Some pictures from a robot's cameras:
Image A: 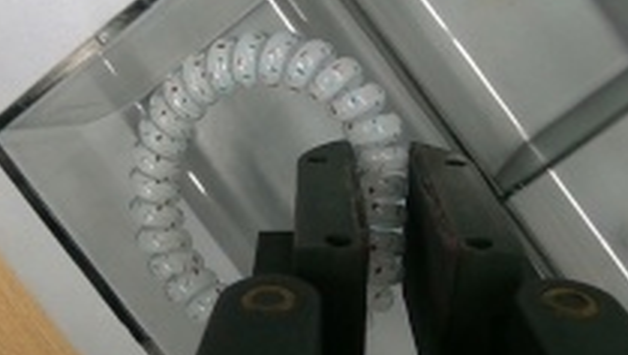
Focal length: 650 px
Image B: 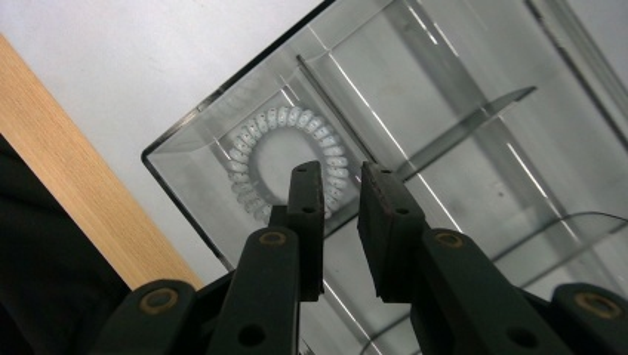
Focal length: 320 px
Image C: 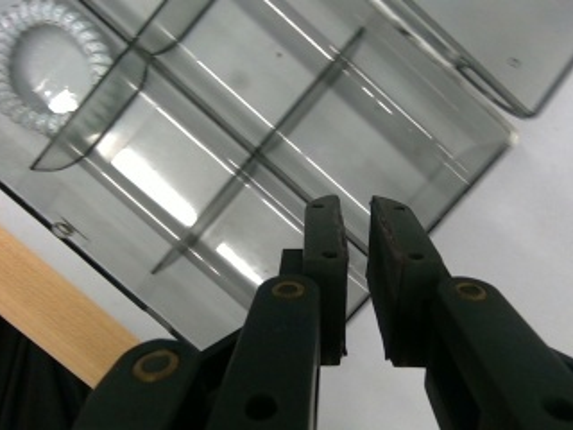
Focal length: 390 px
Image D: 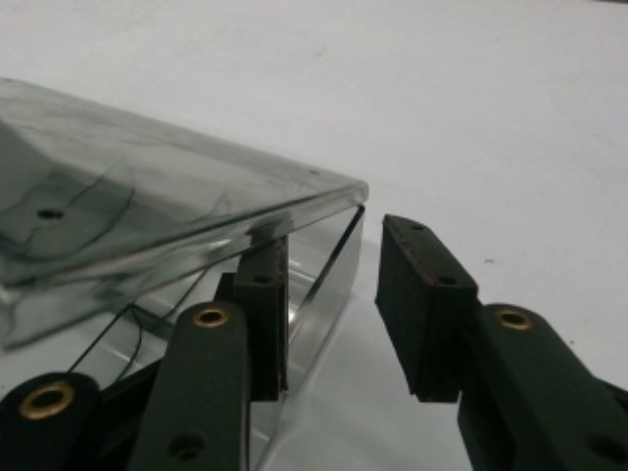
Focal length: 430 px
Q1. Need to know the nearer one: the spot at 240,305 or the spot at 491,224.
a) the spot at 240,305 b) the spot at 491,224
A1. a) the spot at 240,305

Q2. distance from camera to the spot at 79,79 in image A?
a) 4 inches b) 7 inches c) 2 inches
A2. a) 4 inches

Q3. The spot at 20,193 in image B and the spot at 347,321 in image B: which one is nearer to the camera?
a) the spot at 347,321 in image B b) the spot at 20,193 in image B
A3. a) the spot at 347,321 in image B

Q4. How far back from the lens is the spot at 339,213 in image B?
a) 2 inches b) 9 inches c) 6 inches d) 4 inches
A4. c) 6 inches

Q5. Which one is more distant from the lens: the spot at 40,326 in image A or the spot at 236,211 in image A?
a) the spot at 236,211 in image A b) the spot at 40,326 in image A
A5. b) the spot at 40,326 in image A

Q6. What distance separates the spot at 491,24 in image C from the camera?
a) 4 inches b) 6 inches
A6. b) 6 inches

